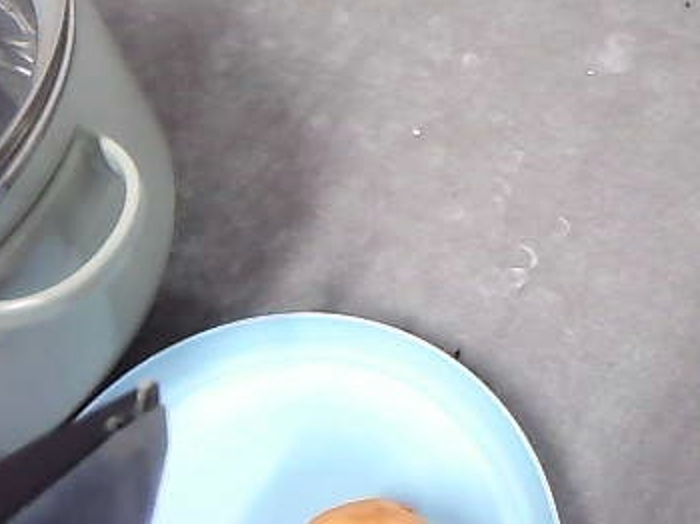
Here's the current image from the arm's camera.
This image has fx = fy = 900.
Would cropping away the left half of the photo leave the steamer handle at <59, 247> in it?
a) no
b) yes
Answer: a
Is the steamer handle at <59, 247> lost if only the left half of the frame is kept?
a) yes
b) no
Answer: b
